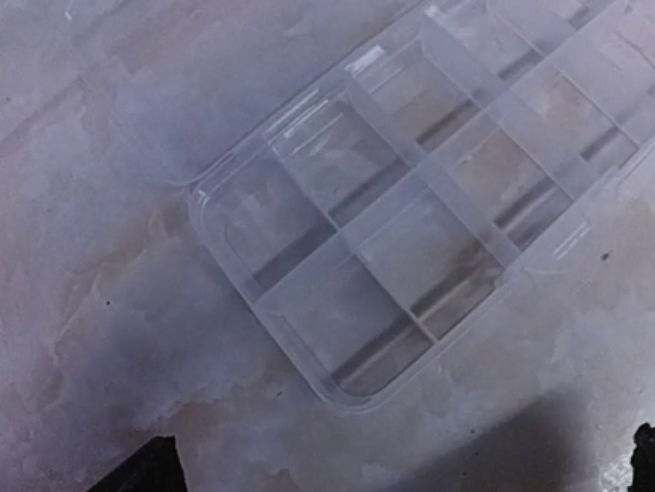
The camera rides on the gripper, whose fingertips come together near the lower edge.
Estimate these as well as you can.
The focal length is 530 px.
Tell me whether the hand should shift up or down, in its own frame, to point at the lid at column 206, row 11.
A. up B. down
A. up
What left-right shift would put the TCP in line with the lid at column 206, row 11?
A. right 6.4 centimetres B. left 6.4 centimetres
B. left 6.4 centimetres
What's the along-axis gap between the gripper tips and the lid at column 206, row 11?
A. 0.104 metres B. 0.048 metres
A. 0.104 metres
